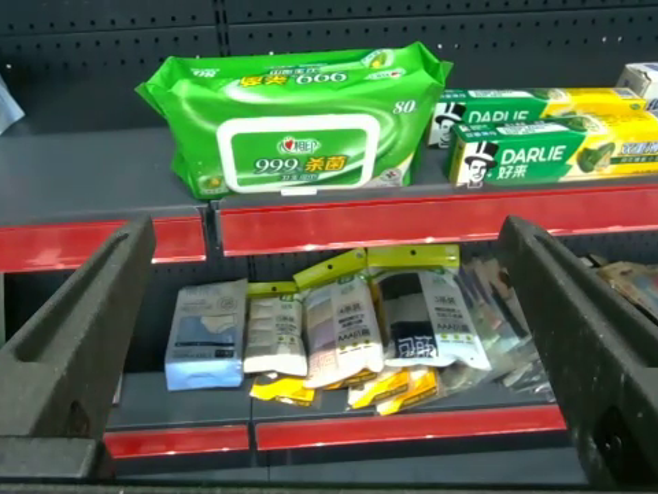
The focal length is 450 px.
If a radar at the camera scanned the scene, which of the pale blue packet @ (204, 345) or the green pack would give the shorter echo delay?
Answer: The green pack
Would cropping away the left half of the photo leave the pale blue packet @ (204, 345) in it?
Answer: No
Where should a robot be, right or left of the pale blue packet @ (204, 345), to pull it away from the side edge of the picture it's nearest?
Answer: Right
Turn the image upside down: which of the pale blue packet @ (204, 345) or the green pack would now appear higher?
Answer: The pale blue packet
Suppose the image is mirrored top-to-bottom; is the green pack then positioned lower in it than the pale blue packet @ (204, 345)?
Answer: Yes
